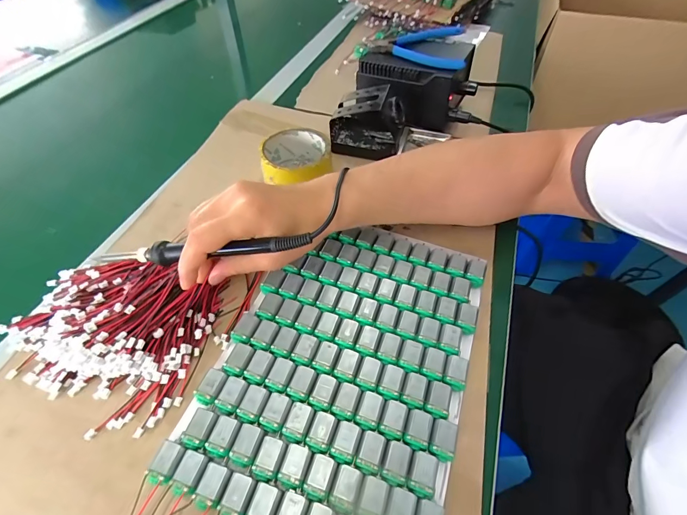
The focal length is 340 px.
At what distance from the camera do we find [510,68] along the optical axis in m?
1.017

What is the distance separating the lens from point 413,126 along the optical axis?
496mm

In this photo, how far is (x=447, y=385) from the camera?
277 millimetres

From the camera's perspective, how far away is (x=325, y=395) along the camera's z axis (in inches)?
10.69

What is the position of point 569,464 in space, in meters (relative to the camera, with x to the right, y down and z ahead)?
(0.244, 0.223, 0.368)

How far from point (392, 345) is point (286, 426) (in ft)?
0.353

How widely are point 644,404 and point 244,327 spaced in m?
0.435

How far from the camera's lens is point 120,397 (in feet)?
0.925

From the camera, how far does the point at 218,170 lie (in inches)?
17.52

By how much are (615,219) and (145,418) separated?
42.2 centimetres

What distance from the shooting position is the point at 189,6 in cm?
101.1

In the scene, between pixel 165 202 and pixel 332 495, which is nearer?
pixel 332 495

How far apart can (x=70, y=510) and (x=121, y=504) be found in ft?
0.116

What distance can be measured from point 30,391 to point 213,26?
117.4cm

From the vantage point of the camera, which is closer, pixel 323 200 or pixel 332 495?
pixel 332 495

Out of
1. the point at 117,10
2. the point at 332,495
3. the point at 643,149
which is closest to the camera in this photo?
the point at 332,495

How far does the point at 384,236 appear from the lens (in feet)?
1.231

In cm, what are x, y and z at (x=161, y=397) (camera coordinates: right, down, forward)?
(-14.8, 11.4, 27.8)

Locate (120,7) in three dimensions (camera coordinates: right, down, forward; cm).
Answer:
(-63.3, -70.8, 96.5)

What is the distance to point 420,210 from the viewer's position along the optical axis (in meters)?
0.343

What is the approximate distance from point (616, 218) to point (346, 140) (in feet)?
1.109

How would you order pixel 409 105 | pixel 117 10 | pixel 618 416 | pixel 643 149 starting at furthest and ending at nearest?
1. pixel 117 10
2. pixel 409 105
3. pixel 618 416
4. pixel 643 149

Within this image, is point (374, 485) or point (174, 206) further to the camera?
point (174, 206)
